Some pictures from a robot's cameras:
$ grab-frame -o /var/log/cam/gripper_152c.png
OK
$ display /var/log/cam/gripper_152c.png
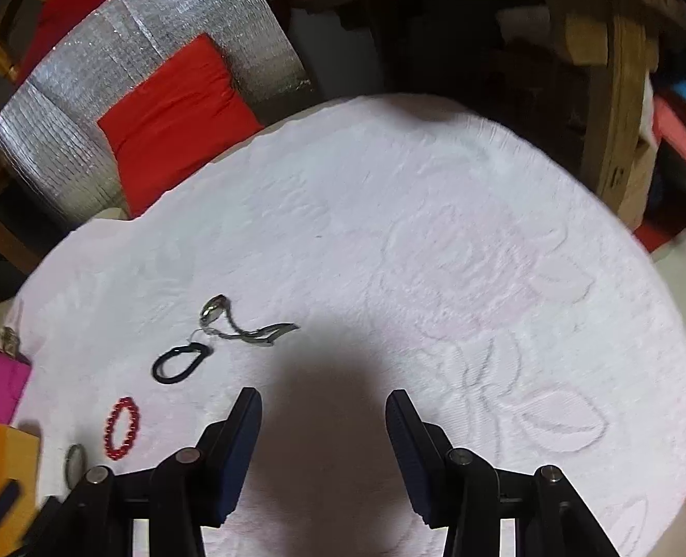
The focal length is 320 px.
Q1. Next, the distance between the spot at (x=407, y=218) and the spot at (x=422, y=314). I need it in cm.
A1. 9.4

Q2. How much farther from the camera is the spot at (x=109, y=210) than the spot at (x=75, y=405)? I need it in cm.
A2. 38.0

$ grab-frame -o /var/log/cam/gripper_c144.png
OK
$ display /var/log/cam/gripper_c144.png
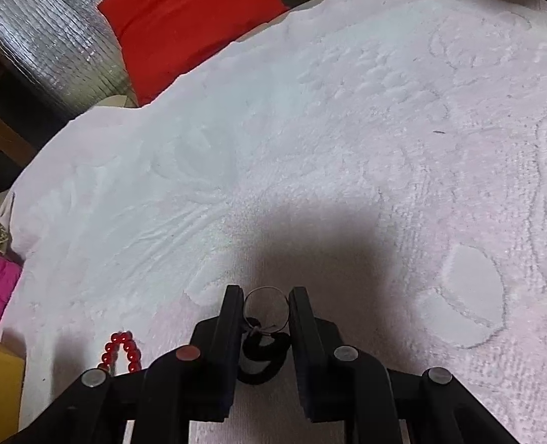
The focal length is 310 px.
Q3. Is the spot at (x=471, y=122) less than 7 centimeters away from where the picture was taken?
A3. no

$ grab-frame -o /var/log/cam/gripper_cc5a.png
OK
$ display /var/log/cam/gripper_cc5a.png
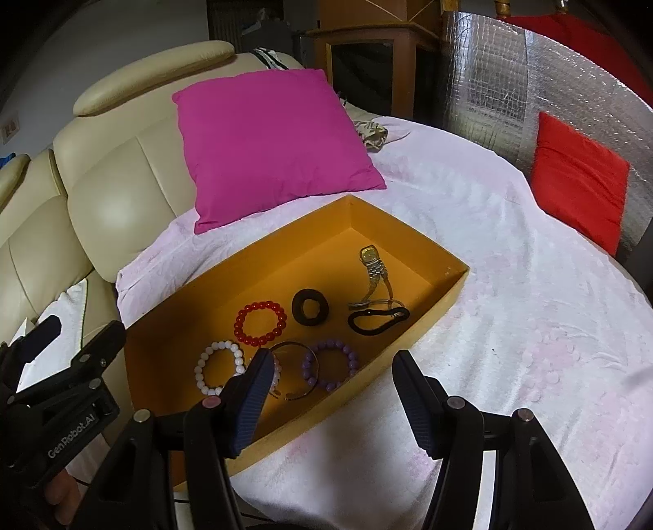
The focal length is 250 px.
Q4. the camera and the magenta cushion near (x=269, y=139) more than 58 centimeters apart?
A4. no

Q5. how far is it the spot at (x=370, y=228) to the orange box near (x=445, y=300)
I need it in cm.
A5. 15.9

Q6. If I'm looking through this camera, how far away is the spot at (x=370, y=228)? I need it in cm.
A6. 34.2

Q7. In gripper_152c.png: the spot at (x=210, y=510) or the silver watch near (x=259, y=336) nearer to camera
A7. spot at (x=210, y=510)

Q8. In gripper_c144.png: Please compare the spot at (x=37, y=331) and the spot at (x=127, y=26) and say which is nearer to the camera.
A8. spot at (x=37, y=331)

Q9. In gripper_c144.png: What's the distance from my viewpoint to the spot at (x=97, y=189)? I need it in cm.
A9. 40.8

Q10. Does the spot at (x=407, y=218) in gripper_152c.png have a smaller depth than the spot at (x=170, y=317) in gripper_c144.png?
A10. no

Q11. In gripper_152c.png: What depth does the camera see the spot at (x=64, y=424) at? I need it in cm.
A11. 26.9

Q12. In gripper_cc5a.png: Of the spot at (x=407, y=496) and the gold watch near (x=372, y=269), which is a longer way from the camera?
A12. gold watch near (x=372, y=269)

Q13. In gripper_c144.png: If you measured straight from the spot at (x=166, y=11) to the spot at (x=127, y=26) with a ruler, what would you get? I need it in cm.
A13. 13.5

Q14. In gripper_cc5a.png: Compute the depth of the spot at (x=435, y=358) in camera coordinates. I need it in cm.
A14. 24.0

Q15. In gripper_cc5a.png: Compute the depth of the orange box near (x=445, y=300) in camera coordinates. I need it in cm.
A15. 22.7

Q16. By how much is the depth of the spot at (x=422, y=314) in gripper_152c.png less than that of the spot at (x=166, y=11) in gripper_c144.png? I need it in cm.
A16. 34.3

